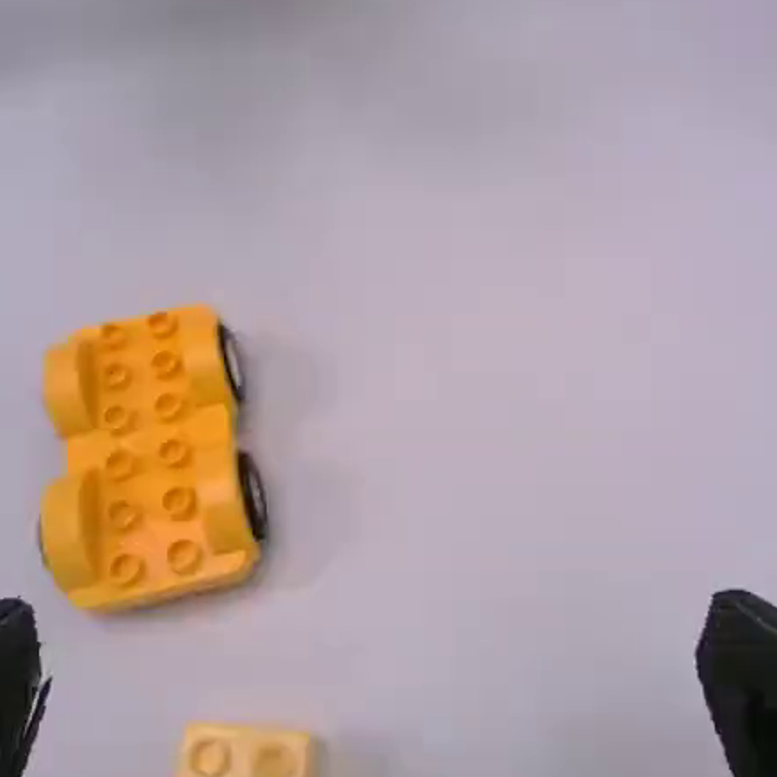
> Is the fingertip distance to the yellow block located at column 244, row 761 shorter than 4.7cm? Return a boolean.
False
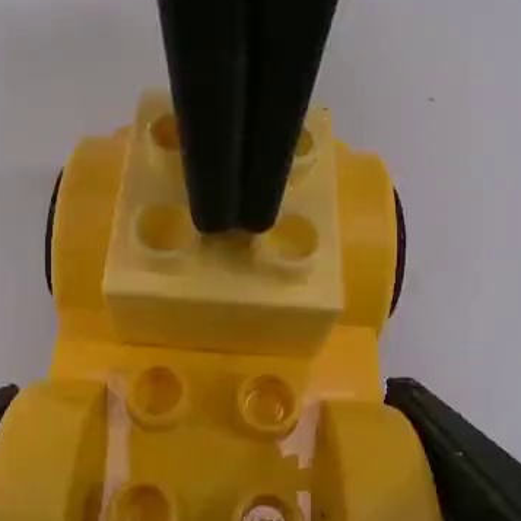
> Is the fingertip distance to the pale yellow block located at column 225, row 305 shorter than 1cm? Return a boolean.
False
